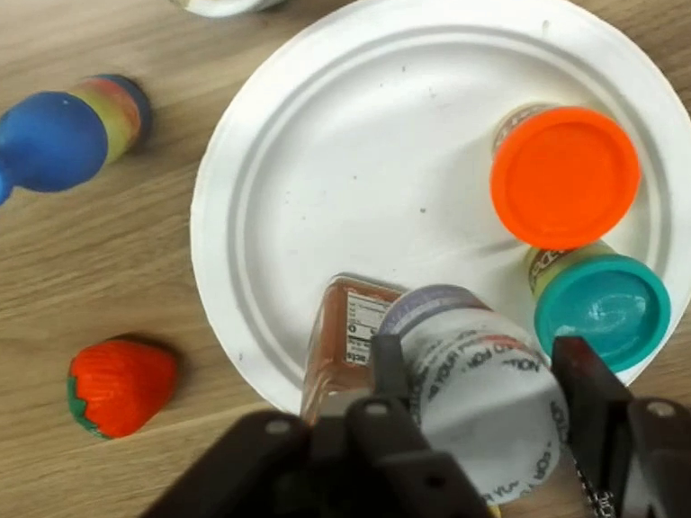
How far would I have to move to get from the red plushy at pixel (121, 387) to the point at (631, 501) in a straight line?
23.7 cm or so.

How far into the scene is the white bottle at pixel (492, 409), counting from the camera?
Depth: 15.0 cm.

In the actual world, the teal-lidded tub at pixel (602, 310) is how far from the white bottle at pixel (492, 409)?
Somewhere around 12.3 cm.

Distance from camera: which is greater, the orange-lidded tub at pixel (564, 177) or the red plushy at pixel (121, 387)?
The red plushy is further.

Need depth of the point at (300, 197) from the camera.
Roughly 29.5 cm from the viewpoint.

